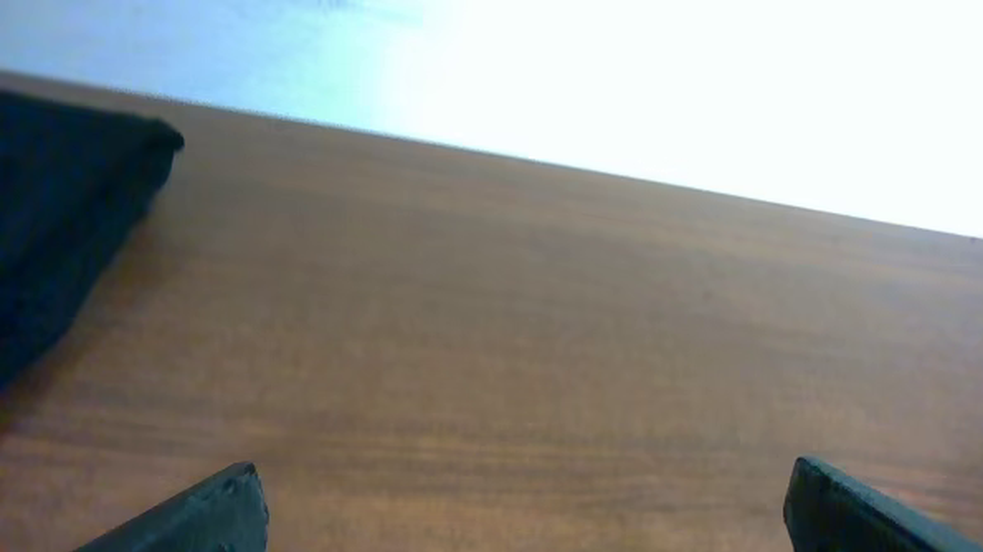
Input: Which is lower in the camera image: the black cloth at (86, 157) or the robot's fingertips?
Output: The robot's fingertips.
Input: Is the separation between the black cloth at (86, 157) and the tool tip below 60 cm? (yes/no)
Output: Yes.
